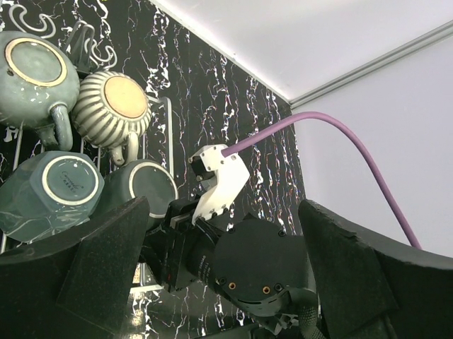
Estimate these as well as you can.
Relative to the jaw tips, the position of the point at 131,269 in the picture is lower.
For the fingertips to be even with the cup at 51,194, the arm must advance 5.4 centimeters.
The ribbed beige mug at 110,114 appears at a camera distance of 34.0 centimeters.
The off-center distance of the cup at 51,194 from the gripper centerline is 15.0 centimeters left.
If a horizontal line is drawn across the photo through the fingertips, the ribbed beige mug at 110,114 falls above it.
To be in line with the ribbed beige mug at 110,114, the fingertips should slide 14.4 centimeters left.
